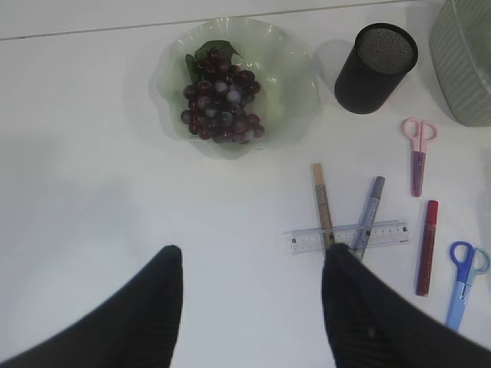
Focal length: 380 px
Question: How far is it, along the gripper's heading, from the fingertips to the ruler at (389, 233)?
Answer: 34.3 cm

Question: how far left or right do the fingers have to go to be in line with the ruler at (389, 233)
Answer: right by 18.7 cm

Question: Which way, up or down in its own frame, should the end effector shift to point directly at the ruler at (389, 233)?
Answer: down

